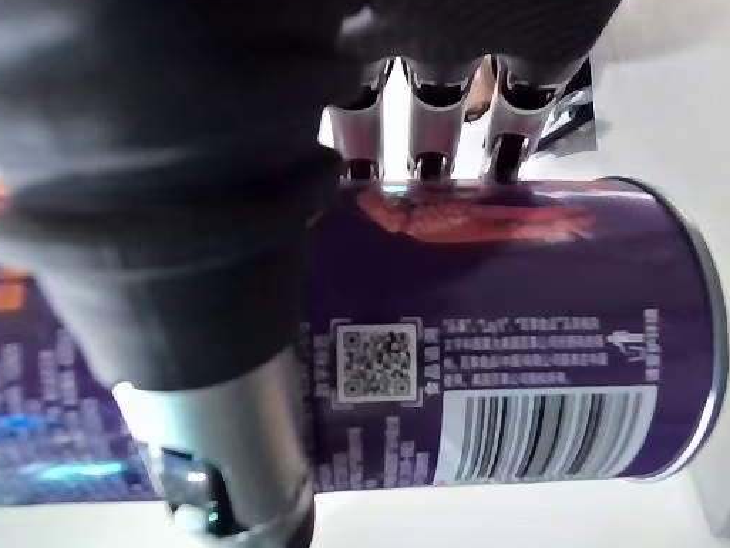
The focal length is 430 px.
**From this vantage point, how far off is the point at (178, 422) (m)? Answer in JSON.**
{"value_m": 0.065}

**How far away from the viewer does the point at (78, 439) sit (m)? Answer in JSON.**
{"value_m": 0.084}

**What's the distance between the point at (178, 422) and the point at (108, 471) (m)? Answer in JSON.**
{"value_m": 0.039}

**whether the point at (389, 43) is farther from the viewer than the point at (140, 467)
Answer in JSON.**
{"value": false}

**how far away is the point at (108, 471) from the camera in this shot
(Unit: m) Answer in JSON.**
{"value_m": 0.088}

